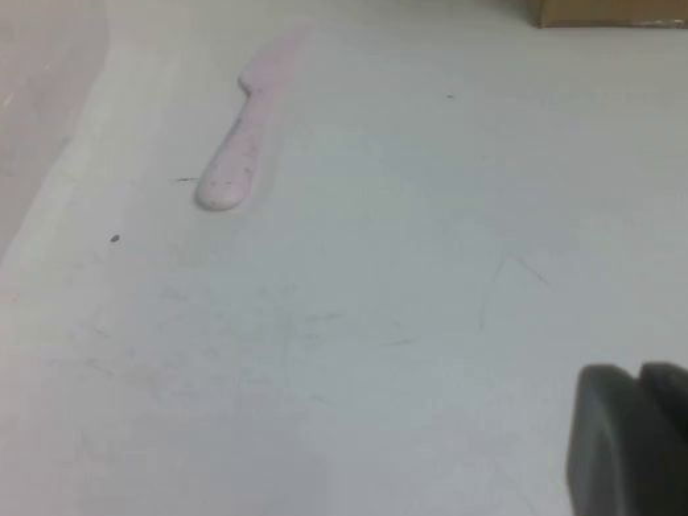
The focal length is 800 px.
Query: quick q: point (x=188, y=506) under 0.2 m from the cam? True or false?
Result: false
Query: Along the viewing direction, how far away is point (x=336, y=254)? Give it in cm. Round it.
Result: 32
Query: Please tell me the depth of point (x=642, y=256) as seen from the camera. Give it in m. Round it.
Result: 0.32
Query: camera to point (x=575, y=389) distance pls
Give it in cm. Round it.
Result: 27
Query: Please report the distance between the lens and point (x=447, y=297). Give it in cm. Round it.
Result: 30
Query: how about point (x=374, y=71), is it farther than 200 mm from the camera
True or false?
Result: true
